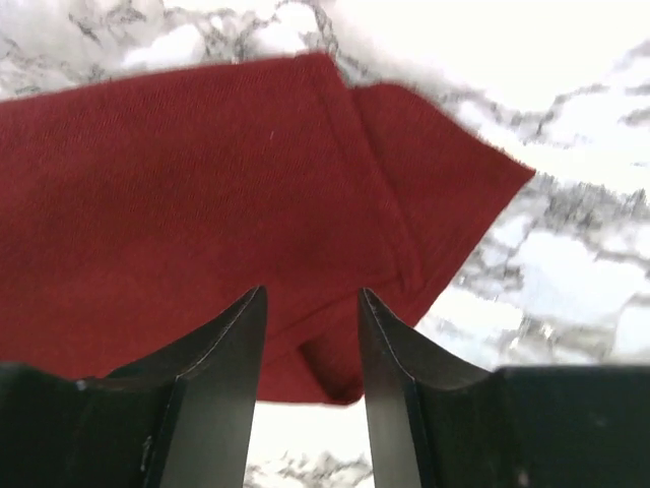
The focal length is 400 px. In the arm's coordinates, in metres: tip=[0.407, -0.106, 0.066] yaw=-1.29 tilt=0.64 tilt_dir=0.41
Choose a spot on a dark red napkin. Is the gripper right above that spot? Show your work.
Dark red napkin: at (164, 193)
Spot straight below the gripper: (322, 269)
Offset right in the picture ≈ -0.063 m
Offset up in the picture ≈ 0.037 m
Picture right, in the arm's axes = (cos(yaw), sin(yaw)) = (cos(-1.29), sin(-1.29)) = (0.277, -0.961)
Picture up, in the arm's axes = (-sin(yaw), cos(yaw)) = (0.961, 0.277)
Move = offset right × picture right + offset up × picture up = -0.063 × (0.277, -0.961) + 0.037 × (0.961, 0.277) = (0.018, 0.071) m
Target = tip + move = (0.407, -0.106) + (0.018, 0.071) = (0.425, -0.035) m
Length of the move = √(0.018² + 0.071²) = 0.073 m
Lined up (within 0.02 m)? 0.073 ≥ 0.02, so no
